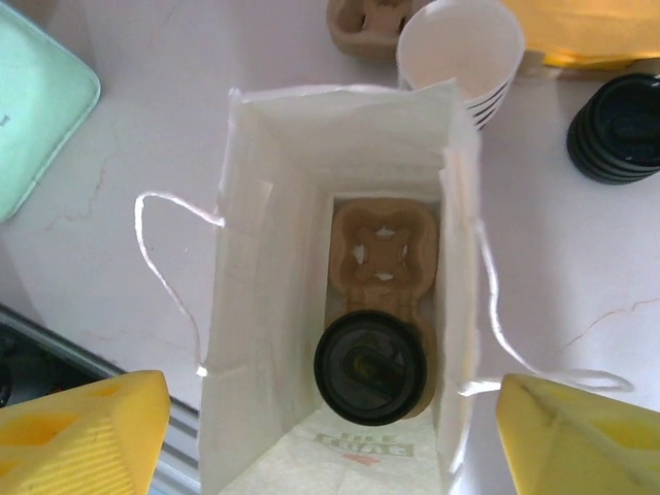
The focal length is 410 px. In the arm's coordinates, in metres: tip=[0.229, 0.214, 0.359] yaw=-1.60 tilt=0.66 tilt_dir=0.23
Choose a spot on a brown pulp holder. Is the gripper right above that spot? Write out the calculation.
Brown pulp holder: at (395, 231)
Spot straight below the gripper: (388, 338)
Gap right in the image ≈ 0.003 m
Gap up in the image ≈ 0.106 m
Image right, in the arm's axes = (cos(yaw), sin(yaw)) = (cos(-1.60), sin(-1.60)) = (-0.029, -1.000)
Image up, in the arm's axes = (-sin(yaw), cos(yaw)) = (1.000, -0.029)
Move = gap right × image right + gap up × image up = 0.003 × (-0.029, -1.000) + 0.106 × (1.000, -0.029) = (0.106, -0.006) m
Target = tip + move = (0.229, 0.214) + (0.106, -0.006) = (0.335, 0.208) m
Distance to move = √(0.106² + (-0.006)²) = 0.106 m
Lined up (within 0.02 m)? 0.106 ≥ 0.02, so no
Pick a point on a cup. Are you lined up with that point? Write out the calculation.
Cup: at (468, 41)
Spot straight below the gripper: (388, 338)
Gap right in the image ≈ 0.065 m
Gap up in the image ≈ 0.215 m
Image right, in the arm's axes = (cos(yaw), sin(yaw)) = (cos(-1.60), sin(-1.60)) = (-0.029, -1.000)
Image up, in the arm's axes = (-sin(yaw), cos(yaw)) = (1.000, -0.029)
Move = gap right × image right + gap up × image up = 0.065 × (-0.029, -1.000) + 0.215 × (1.000, -0.029) = (0.213, -0.071) m
Target = tip + move = (0.229, 0.214) + (0.213, -0.071) = (0.442, 0.143) m
Distance to move = √(0.213² + (-0.071)²) = 0.225 m
Lined up (within 0.02 m)? 0.225 ≥ 0.02, so no
